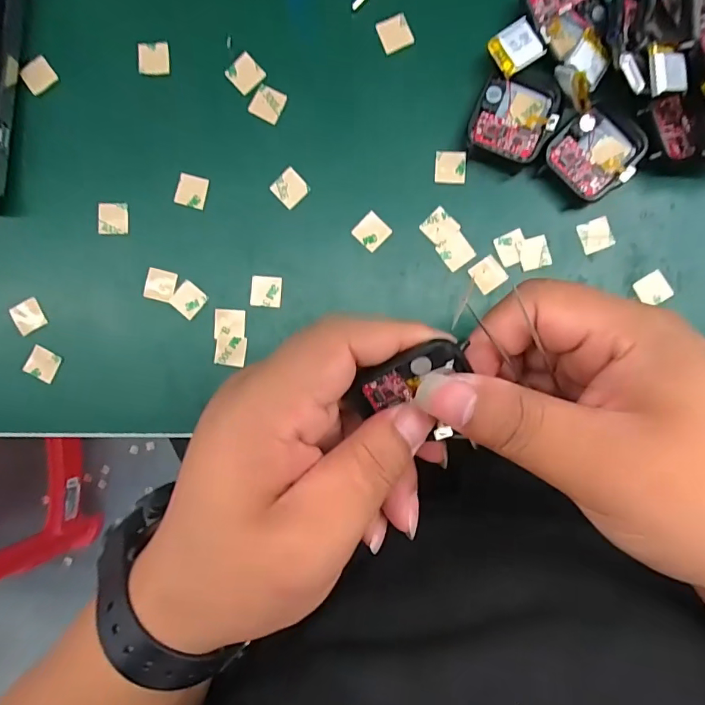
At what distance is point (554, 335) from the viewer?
0.529 ft

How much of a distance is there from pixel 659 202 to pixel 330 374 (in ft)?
0.65

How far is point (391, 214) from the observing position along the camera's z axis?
0.24m

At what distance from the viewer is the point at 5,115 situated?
23.3 centimetres

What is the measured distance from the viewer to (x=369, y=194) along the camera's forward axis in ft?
0.78

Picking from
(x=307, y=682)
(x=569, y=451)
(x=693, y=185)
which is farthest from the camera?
(x=693, y=185)

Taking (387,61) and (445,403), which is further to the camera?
(387,61)

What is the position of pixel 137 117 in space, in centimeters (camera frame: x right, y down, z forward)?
(-11.0, -12.0, 23.9)

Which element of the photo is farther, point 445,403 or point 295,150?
point 295,150

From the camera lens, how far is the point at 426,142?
0.24 metres

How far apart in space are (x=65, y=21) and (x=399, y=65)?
173mm

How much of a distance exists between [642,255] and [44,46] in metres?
0.32

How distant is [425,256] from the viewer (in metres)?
0.24

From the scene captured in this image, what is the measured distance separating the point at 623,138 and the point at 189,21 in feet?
0.74

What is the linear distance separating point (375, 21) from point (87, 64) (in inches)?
5.84

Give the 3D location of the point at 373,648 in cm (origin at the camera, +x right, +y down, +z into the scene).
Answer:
(0.9, 12.6, 20.1)

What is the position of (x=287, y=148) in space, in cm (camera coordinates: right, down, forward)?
(-3.3, -10.3, 23.8)

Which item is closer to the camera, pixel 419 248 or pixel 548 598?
pixel 548 598

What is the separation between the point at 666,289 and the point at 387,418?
169 millimetres

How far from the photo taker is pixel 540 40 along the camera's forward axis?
0.22 metres

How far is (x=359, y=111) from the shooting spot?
9.31 inches

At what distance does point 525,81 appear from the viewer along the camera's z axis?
230 mm

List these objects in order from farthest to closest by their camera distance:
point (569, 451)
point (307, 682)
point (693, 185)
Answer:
1. point (693, 185)
2. point (307, 682)
3. point (569, 451)
